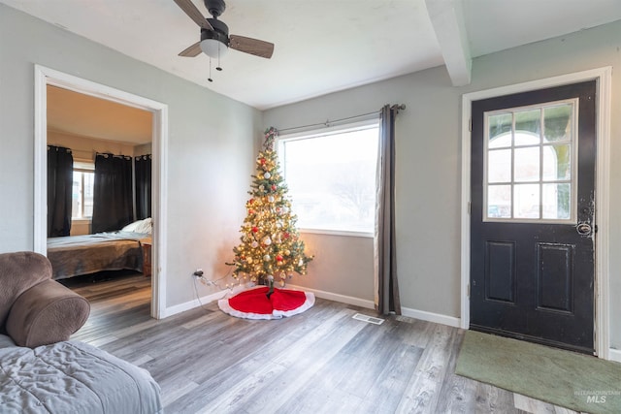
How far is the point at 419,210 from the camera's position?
292 cm

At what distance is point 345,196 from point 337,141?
0.71 m

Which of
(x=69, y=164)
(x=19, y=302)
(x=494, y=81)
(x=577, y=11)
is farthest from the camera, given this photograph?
(x=69, y=164)

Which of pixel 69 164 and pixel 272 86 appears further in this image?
pixel 69 164

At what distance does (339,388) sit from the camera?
1856 mm

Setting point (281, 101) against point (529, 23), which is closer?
point (529, 23)

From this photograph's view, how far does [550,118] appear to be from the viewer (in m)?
2.38

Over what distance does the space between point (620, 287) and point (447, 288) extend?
1.19 m

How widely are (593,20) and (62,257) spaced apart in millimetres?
5987

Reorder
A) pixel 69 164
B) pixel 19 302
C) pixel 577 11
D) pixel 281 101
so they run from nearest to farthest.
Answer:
pixel 19 302, pixel 577 11, pixel 281 101, pixel 69 164

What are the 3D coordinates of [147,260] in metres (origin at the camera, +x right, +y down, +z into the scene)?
(-2.51, 0.83, 4.41)

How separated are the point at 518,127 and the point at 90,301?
4.94 m

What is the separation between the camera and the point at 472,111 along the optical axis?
267cm

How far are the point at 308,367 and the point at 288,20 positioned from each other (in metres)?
2.56

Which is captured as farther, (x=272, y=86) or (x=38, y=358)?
(x=272, y=86)

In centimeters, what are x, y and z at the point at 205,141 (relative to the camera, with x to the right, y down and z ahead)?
(-124, -78, 336)

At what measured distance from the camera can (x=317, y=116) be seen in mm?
3604

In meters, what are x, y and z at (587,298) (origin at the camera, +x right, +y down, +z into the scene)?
(2.17, 0.71, 2.23)

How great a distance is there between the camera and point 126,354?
2234mm

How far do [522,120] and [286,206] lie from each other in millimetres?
2441

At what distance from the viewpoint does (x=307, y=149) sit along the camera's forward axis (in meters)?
3.87

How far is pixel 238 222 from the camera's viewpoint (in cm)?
381

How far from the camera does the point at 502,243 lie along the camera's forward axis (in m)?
2.56
